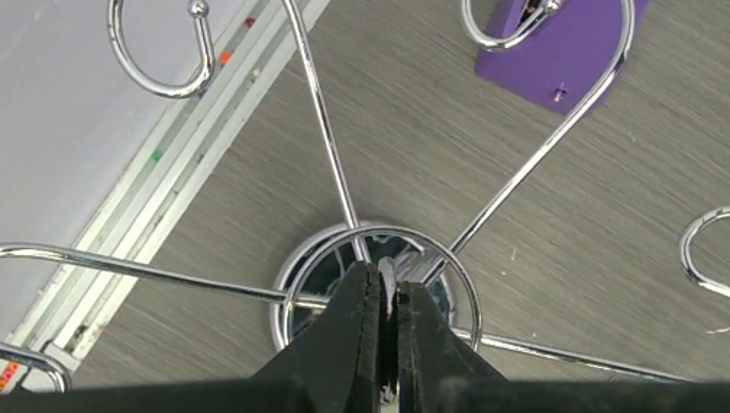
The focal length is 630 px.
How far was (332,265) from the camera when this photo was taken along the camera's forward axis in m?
0.494

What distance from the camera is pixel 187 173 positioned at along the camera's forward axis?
0.525 meters

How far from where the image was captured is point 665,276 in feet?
1.671

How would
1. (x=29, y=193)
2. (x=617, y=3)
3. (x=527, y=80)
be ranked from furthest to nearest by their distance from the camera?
(x=527, y=80), (x=29, y=193), (x=617, y=3)

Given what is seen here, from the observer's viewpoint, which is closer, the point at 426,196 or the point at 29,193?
the point at 29,193

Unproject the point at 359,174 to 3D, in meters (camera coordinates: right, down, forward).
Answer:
(-0.003, -0.026, 0.517)

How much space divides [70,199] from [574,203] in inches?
15.97

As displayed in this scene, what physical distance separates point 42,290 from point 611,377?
47.2 cm

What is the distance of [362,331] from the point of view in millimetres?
102

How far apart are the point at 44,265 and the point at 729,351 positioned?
0.566 metres

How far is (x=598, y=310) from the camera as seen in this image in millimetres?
505

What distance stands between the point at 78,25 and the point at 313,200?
20.9cm

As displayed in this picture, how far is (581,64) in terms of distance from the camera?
44.7cm

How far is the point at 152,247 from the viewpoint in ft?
1.678

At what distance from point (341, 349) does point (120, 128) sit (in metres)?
0.466

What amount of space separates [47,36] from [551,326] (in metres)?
0.410

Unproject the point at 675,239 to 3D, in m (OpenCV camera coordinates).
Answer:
(0.265, 0.028, 0.513)

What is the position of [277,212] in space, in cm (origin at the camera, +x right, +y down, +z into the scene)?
(-7.0, 0.5, 51.3)

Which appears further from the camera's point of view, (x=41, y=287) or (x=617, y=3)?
(x=41, y=287)

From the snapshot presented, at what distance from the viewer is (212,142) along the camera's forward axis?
0.528 metres

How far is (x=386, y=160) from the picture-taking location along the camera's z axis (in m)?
0.519

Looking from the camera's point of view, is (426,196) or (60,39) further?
(426,196)

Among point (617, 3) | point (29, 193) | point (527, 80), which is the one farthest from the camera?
point (527, 80)
